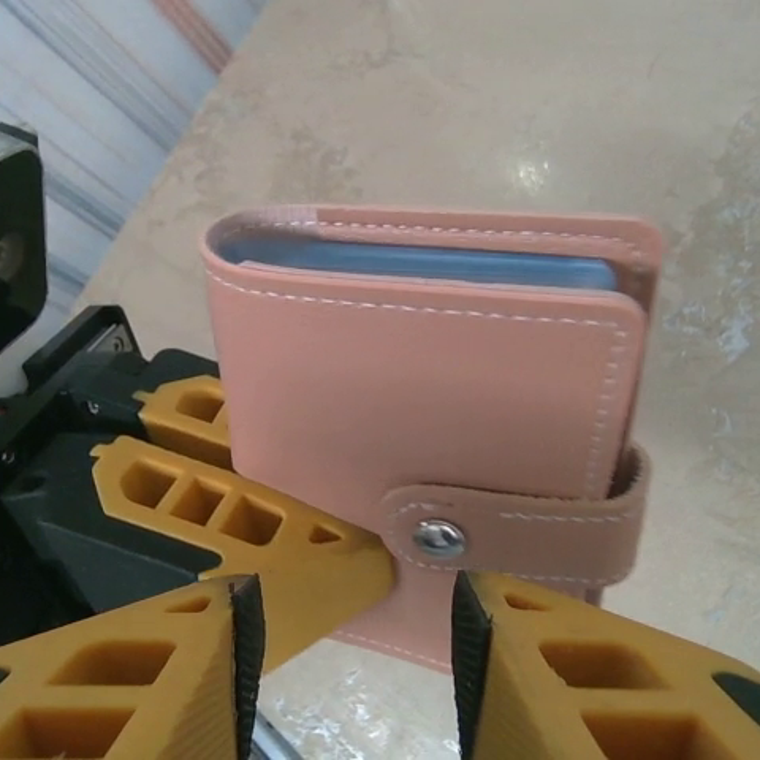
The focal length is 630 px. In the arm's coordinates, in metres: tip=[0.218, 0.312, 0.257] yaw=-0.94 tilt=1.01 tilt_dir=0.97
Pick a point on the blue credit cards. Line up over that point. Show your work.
Blue credit cards: pixel (406, 263)
Going straight down, the gripper lands at: (614, 655)
Error right in the picture ≈ 0.014 m, ignoring height (the point only appears left of the landing spot because of the viewpoint)
Error up in the picture ≈ 0.052 m
Picture right, in the arm's axes = (cos(yaw), sin(yaw)) = (cos(-0.94), sin(-0.94)) = (0.590, -0.808)
Picture up, in the arm's axes = (-sin(yaw), cos(yaw)) = (0.808, 0.590)
Move = error right × picture right + error up × picture up = 0.014 × (0.590, -0.808) + 0.052 × (0.808, 0.590) = (0.050, 0.019) m
Target = tip + move = (0.218, 0.312) + (0.050, 0.019) = (0.268, 0.331) m
Distance to move = √(0.050² + 0.019²) = 0.053 m
Lined up before moving (within 0.02 m)? 0.053 ≥ 0.02, so no
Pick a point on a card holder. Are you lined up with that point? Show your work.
Card holder: pixel (421, 412)
Going straight down, the gripper lands at: (614, 655)
Error right in the picture ≈ 0.011 m, ignoring height (the point only appears left of the landing spot because of the viewpoint)
Error up in the picture ≈ 0.029 m
Picture right, in the arm's axes = (cos(yaw), sin(yaw)) = (cos(-0.94), sin(-0.94)) = (0.590, -0.808)
Picture up, in the arm's axes = (-sin(yaw), cos(yaw)) = (0.808, 0.590)
Move = error right × picture right + error up × picture up = 0.011 × (0.590, -0.808) + 0.029 × (0.808, 0.590) = (0.030, 0.008) m
Target = tip + move = (0.218, 0.312) + (0.030, 0.008) = (0.248, 0.320) m
Distance to move = √(0.030² + 0.008²) = 0.031 m
Lined up (within 0.02 m)? 0.031 ≥ 0.02, so no
